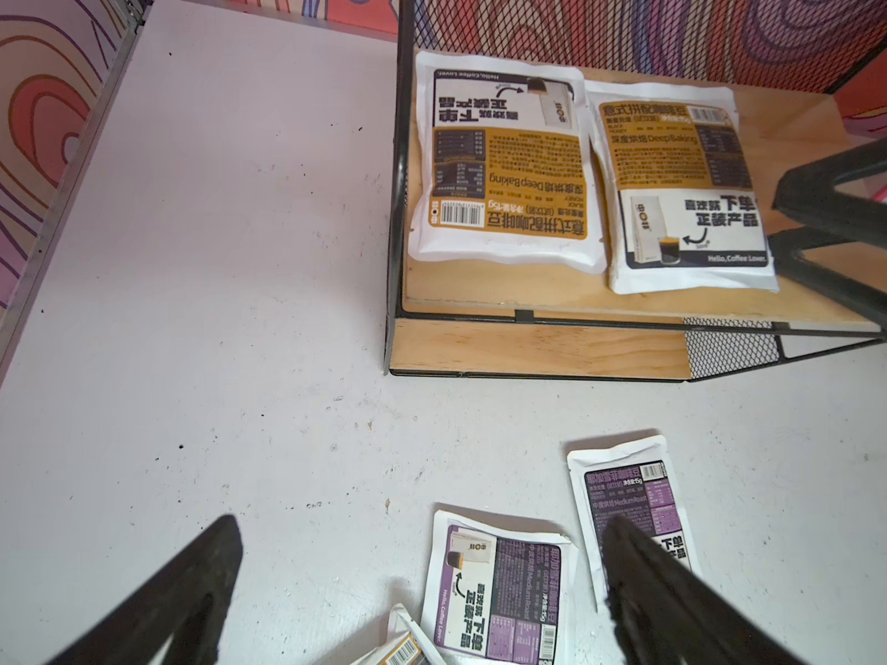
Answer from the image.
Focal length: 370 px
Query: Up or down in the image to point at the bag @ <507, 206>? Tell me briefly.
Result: Head up to aim at the bag @ <507, 206>.
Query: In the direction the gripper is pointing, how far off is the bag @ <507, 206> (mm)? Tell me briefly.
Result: Looks like 127 mm.
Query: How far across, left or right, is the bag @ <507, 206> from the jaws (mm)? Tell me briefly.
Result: For the bag @ <507, 206>: 44 mm to the right.
